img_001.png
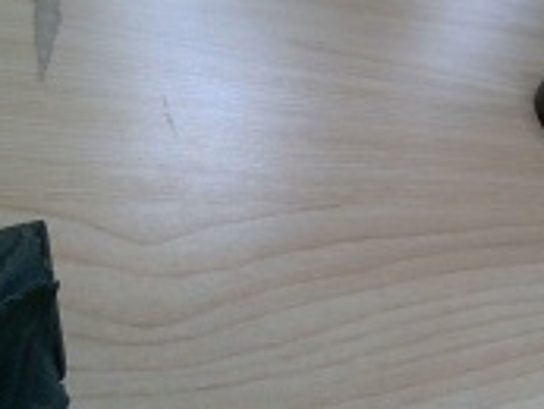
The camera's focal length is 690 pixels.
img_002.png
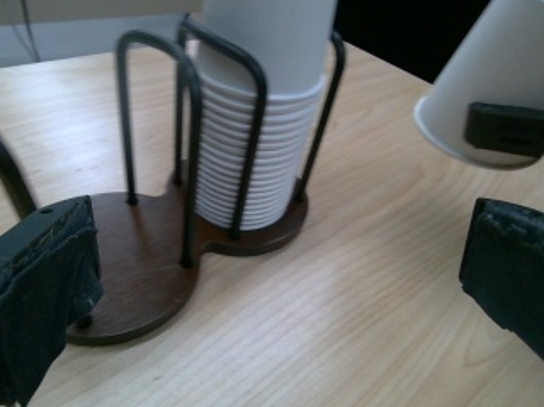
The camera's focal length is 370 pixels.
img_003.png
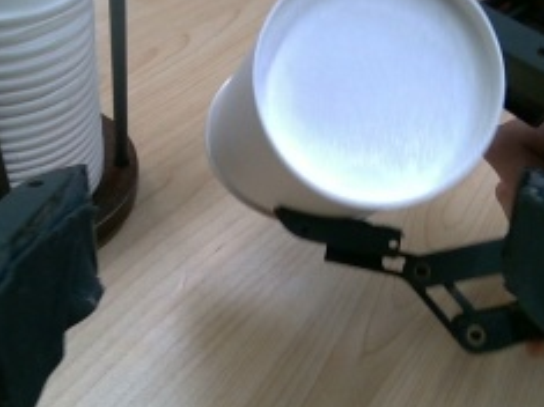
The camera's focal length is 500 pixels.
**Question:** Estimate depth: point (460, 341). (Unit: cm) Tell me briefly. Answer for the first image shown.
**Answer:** Looks like 17.0 centimeters.

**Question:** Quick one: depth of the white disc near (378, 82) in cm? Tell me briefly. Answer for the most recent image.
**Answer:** Depth: 12.2 centimeters.

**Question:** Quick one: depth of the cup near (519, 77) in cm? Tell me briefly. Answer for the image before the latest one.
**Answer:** About 19.7 centimeters from the camera.

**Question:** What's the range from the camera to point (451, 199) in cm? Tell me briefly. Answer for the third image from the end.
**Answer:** 21.7 centimeters.

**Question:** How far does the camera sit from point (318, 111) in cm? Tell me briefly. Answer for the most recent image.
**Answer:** Depth: 12.2 centimeters.

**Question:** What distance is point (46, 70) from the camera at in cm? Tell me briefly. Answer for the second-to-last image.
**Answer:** Somewhere near 38.1 centimeters.

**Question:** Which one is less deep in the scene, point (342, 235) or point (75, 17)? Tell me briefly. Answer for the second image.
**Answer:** Point (342, 235), it seems.

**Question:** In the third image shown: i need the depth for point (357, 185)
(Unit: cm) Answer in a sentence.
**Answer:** That's 12.1 centimeters.

